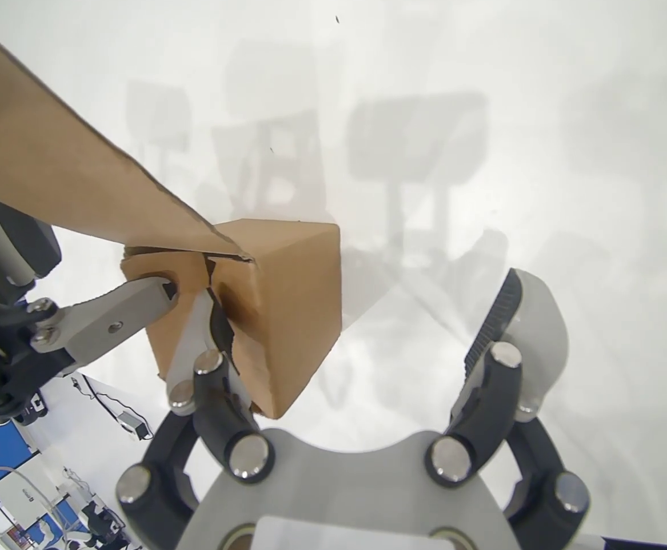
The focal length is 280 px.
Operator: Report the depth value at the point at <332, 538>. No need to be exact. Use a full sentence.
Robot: The distance from the camera to the point at <332, 538> is 0.05 meters.
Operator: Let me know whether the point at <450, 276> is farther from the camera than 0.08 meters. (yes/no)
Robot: yes
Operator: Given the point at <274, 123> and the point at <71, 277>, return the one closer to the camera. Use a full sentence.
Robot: Weighing the point at <274, 123> against the point at <71, 277> for camera distance, the nearer is the point at <274, 123>.
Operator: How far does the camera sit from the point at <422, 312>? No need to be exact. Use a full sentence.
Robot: In camera coordinates, the point at <422, 312> has a depth of 0.16 meters.
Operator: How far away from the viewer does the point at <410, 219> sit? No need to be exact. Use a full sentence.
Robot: Seen from the camera, the point at <410, 219> lies at a depth of 0.15 meters.
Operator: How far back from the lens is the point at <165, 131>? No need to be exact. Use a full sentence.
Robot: The estimated depth of the point at <165, 131> from the camera is 0.20 meters.
